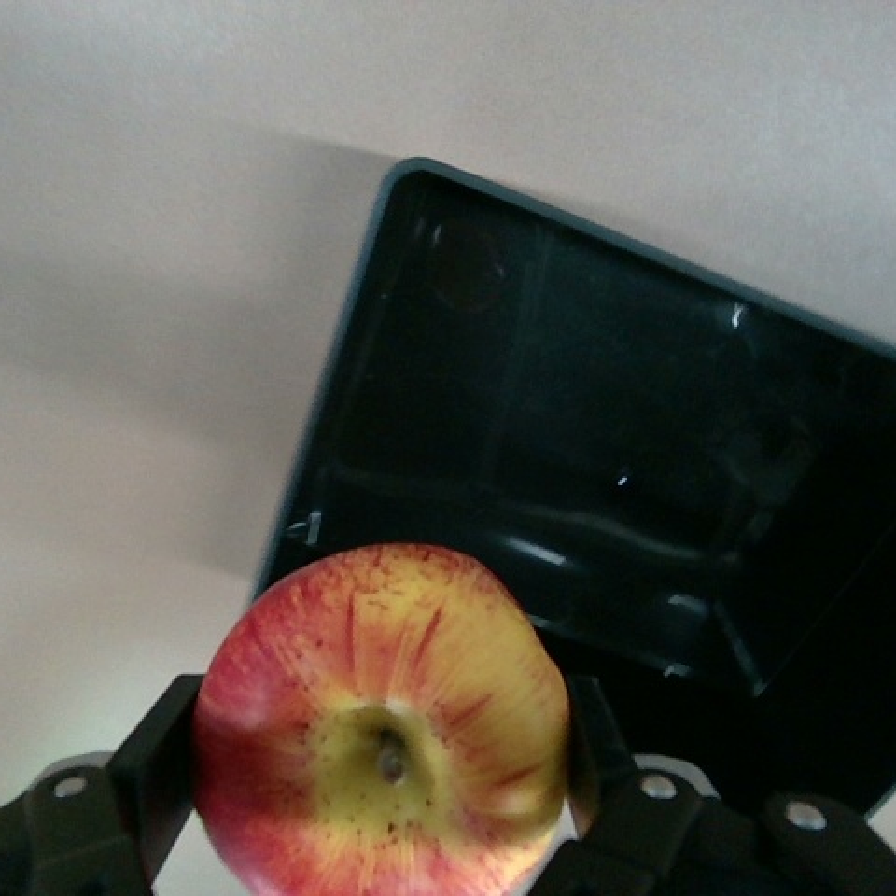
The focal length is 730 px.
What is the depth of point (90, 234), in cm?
35.5
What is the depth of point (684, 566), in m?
0.412
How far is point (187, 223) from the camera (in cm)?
34.9
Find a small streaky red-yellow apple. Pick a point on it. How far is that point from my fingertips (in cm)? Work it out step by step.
Where the fingertips would meet: pixel (386, 729), depth ≈ 16.4 cm
Small streaky red-yellow apple: pixel (385, 672), depth ≈ 12.3 cm
Ahead = object depth - fingertip depth = 12.3 - 16.4 = -4.1 cm
Right of the fingertips ≈ 0.2 cm
Down from the fingertips ≈ -2.5 cm
Total distance = sqrt(ahead^2 + right^2 + down^2) = sqrt((-4.1)^2 + 0.2^2 + (-2.5)^2) = 4.8 cm
